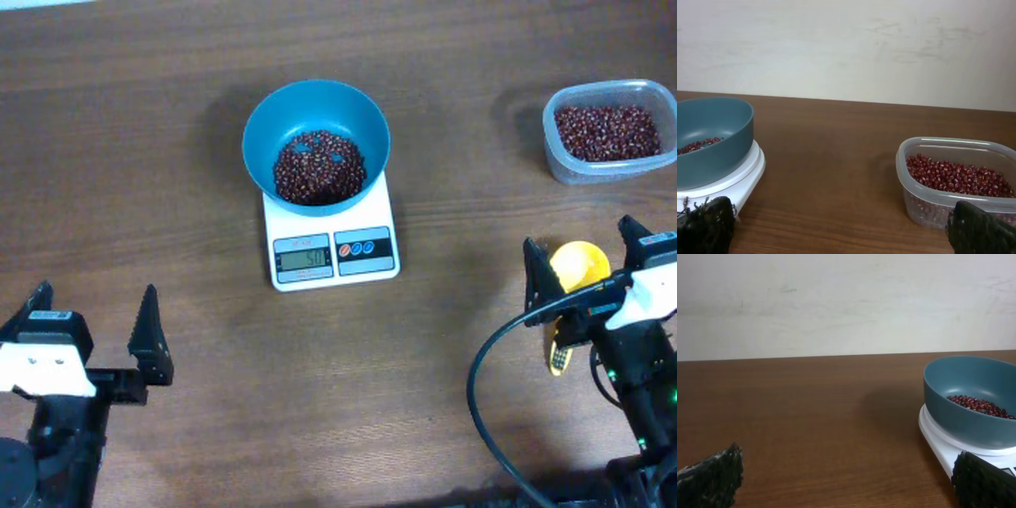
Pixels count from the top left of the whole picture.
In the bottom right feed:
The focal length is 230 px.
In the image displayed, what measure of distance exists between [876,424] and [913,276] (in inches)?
15.39

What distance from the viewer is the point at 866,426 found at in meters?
0.378

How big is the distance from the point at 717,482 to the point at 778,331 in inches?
21.39

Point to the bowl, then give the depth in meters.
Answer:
(993, 427), 0.246 meters

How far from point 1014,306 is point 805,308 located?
57.4cm

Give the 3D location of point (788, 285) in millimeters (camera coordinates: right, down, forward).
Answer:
(-135, -222, 534)

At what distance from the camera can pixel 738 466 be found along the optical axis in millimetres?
93

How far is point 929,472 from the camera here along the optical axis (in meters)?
0.297

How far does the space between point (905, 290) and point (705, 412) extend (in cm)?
51.3

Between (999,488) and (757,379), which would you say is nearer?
(999,488)

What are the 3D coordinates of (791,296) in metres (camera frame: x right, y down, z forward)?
(-0.129, -0.202, 0.546)

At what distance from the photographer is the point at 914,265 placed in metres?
0.545

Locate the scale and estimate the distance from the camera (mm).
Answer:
[944,444], 310 mm

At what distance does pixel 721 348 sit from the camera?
0.586 meters

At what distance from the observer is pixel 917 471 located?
0.982 feet

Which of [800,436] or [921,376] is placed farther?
[921,376]

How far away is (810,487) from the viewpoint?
10.94 inches

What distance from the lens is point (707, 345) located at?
0.578 m

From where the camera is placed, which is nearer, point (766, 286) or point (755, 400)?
point (755, 400)
